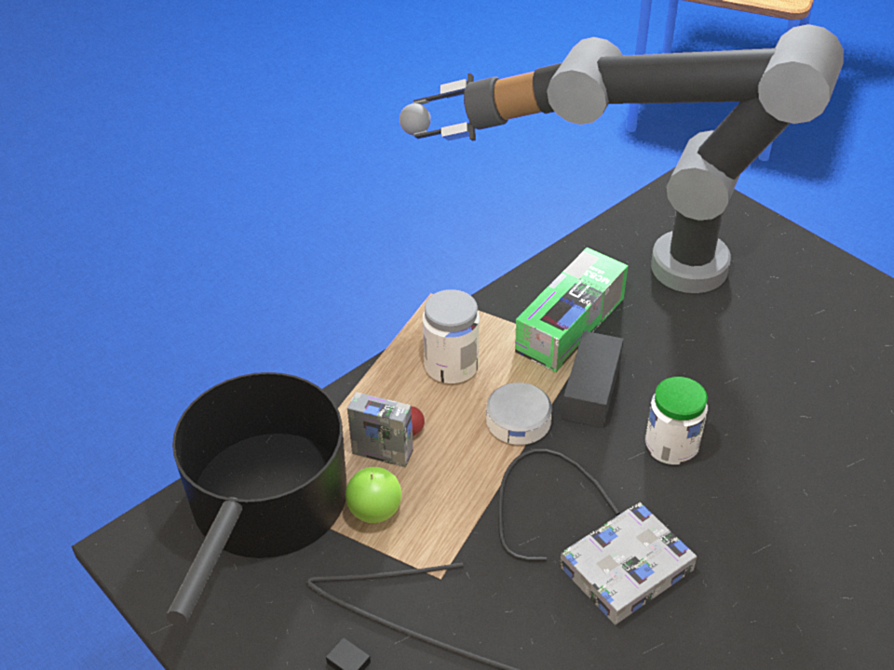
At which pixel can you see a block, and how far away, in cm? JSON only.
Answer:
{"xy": [347, 657], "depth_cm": 125.7}

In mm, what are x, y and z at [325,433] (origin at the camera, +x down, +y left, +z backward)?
(125, 154, -1455)

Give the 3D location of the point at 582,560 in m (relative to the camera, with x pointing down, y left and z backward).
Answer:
(0.261, -0.156, -1.325)

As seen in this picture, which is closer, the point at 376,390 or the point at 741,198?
the point at 376,390

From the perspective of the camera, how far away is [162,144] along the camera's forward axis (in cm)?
327.0

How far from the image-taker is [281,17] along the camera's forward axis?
3.771m

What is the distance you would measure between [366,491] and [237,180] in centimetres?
194.7

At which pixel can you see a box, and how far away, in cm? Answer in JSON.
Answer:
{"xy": [627, 562], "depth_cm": 132.2}

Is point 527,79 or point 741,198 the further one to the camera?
point 741,198

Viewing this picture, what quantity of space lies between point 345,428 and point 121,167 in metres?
1.944

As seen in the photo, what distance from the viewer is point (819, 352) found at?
1.599m

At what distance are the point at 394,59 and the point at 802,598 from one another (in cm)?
260.6

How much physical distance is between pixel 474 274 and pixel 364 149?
2.009 ft

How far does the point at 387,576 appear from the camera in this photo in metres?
1.344

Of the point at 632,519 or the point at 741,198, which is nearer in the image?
the point at 632,519

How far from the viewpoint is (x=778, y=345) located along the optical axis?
5.280 ft

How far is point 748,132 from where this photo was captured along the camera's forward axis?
4.897 ft

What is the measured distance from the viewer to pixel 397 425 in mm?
1407

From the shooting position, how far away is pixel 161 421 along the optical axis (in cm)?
252.9
